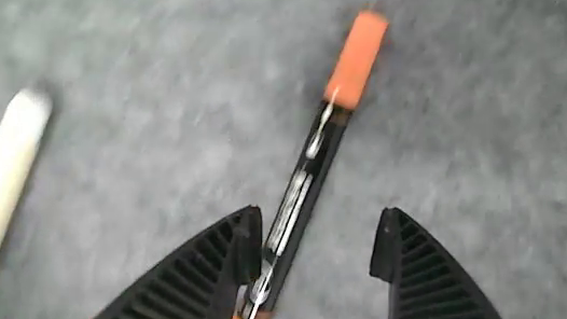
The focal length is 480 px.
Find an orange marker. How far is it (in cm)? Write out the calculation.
Pixel: (347, 83)
Edges: (281, 201), (311, 213)
Apparent span = √((311 - 281)² + (213 - 201)²) = 32 px
True span ≈ 1.0 cm
Distance = focal length · true span / apparent span = 480 · 1.0 / 32 = 15.0 cm
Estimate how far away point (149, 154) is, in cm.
15.9
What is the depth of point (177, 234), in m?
0.162
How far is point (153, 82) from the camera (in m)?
0.156
